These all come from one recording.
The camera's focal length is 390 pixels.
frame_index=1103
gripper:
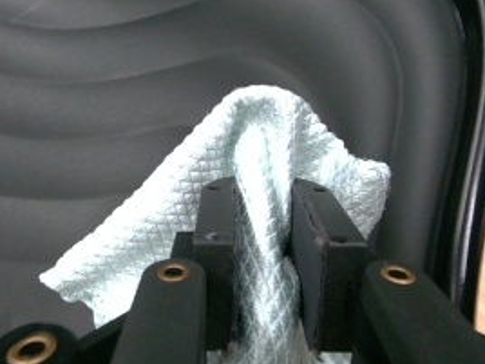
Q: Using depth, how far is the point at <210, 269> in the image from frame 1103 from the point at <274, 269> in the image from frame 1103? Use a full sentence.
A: The point at <210, 269> in the image from frame 1103 and the point at <274, 269> in the image from frame 1103 are 0.02 m apart.
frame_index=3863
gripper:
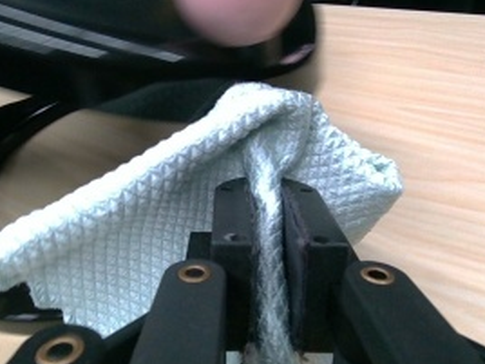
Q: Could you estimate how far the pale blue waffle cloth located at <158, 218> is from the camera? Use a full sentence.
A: The depth of the pale blue waffle cloth located at <158, 218> is 0.10 m.
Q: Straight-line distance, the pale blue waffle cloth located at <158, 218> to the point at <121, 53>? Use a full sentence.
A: distance from the pale blue waffle cloth located at <158, 218> to the point at <121, 53> is roughly 0.06 m
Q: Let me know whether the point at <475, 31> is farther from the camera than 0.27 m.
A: yes
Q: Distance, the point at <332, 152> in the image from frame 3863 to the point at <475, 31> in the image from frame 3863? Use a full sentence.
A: The distance from the point at <332, 152> in the image from frame 3863 to the point at <475, 31> in the image from frame 3863 is 0.32 m.
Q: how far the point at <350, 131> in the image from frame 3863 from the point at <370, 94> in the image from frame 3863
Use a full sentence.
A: The point at <350, 131> in the image from frame 3863 and the point at <370, 94> in the image from frame 3863 are 0.05 m apart.
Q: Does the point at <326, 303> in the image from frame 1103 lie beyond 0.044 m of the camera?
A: yes
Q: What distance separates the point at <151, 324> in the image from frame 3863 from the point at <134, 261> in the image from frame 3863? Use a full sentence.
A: A string stretched from the point at <151, 324> in the image from frame 3863 to the point at <134, 261> in the image from frame 3863 would measure 0.05 m.
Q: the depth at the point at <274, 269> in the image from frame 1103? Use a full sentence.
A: The point at <274, 269> in the image from frame 1103 is at a depth of 0.10 m.
